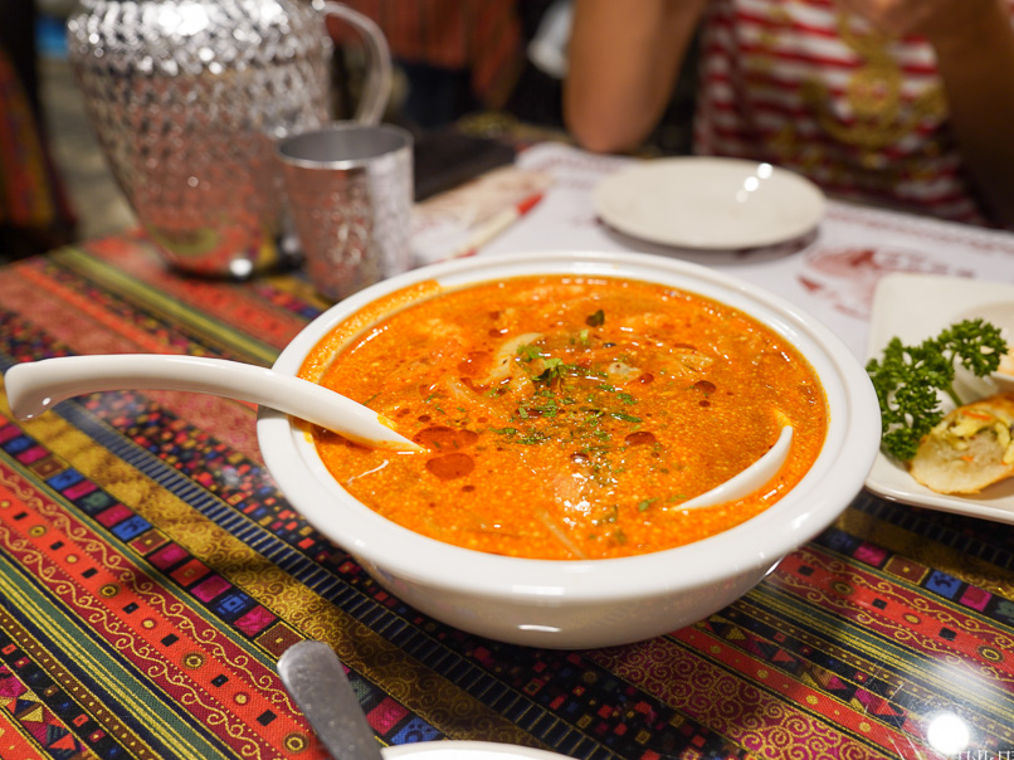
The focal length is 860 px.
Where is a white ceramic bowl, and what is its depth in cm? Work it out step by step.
Position in the image: (615, 580)
Opposite edges: (303, 515), (877, 449)
Span in the image = √((877 - 303)² + (515 - 449)²) = 578 px
Actual span ≈ 17.6 cm
Depth = focal length · actual span / span in the image = 860 · 17.6 / 578 = 26.2 cm
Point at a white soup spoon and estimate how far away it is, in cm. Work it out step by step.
Position in the image: (198, 376)
Opposite edges: (9, 369), (420, 448)
Span in the image = √((420 - 9)² + (448 - 369)²) = 419 px
Actual span ≈ 14.3 cm
Depth = focal length · actual span / span in the image = 860 · 14.3 / 419 = 29.4 cm
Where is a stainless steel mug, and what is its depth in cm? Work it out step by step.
Position in the image: (350, 203)
Opposite edges: (345, 123), (356, 290)
Span in the image = √((356 - 345)² + (290 - 123)²) = 167 px
Actual span ≈ 9.1 cm
Depth = focal length · actual span / span in the image = 860 · 9.1 / 167 = 46.9 cm
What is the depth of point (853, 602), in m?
0.33
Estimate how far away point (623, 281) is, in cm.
40.3
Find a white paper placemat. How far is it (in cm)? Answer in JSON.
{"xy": [783, 268], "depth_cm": 53.2}
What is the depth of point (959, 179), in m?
0.77
